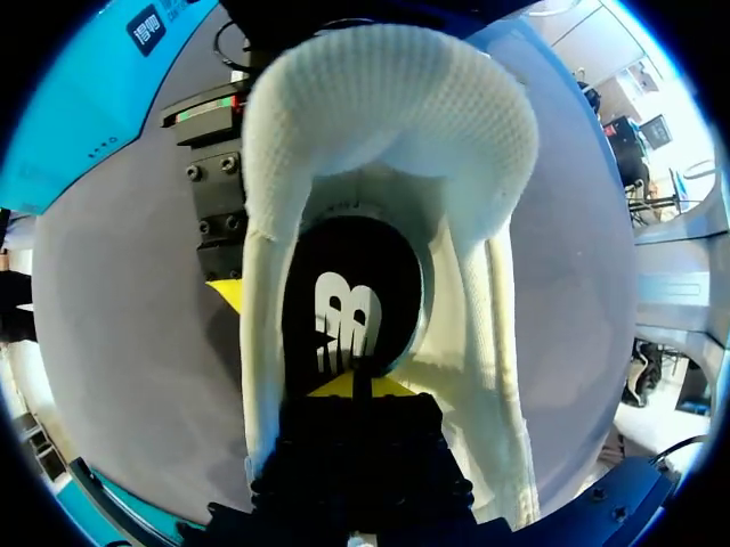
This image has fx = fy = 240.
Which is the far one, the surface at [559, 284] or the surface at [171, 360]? That's the surface at [559, 284].
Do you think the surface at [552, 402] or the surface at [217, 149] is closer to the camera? Should be the surface at [217, 149].
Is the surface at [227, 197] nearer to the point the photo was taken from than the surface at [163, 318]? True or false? true
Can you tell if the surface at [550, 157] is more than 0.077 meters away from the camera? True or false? true
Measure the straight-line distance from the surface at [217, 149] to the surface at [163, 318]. The distance is about 0.13 meters.
